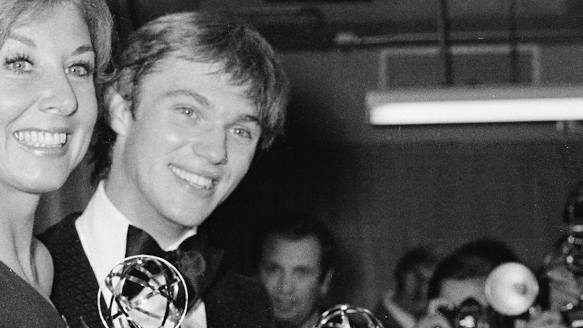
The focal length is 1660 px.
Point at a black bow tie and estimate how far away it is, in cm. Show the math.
Location: (182, 260)
Opposite edges: (127, 232), (215, 275)
Size in the image = √((215 − 127)² + (275 − 232)²) = 98 px
Actual size ≈ 11.6 cm
Distance from the camera = focal length × actual size ÷ size in the image = 1660 × 11.6 ÷ 98 = 196.5 cm
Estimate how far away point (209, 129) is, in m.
1.97
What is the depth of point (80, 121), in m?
1.64
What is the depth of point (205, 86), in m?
1.97
